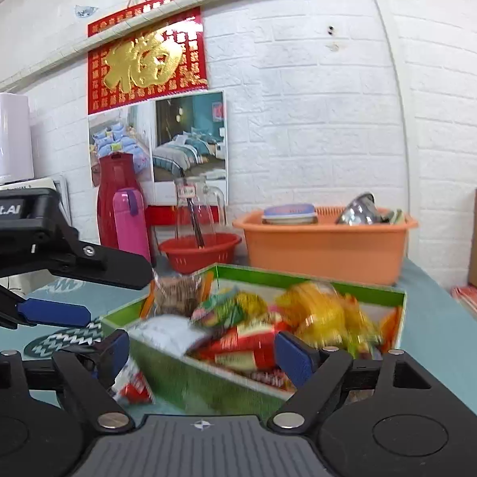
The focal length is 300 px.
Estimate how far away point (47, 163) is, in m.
0.82
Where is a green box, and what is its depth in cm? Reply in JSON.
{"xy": [200, 388], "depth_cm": 21.2}
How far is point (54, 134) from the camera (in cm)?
78.8
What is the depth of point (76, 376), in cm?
7.2
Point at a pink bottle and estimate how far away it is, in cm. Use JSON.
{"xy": [126, 201], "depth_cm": 55.3}
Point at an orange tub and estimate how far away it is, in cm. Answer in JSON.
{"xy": [367, 254], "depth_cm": 40.9}
